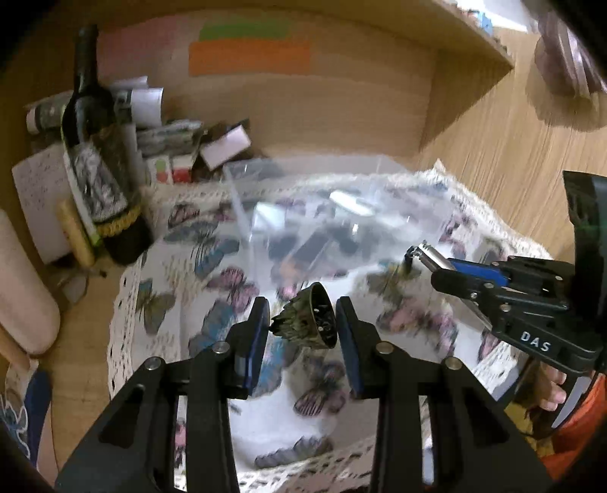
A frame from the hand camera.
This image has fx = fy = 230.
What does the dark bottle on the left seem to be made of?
The dark bottle seems to be made of glass.

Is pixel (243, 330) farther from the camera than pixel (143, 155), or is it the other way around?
pixel (143, 155)

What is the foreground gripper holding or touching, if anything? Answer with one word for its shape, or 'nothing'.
Cone

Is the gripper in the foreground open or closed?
The gripper is partly open, with its jaws apart on either side of a small object.

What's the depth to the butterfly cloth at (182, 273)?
22.2 centimeters

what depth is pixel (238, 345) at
8.1 centimeters

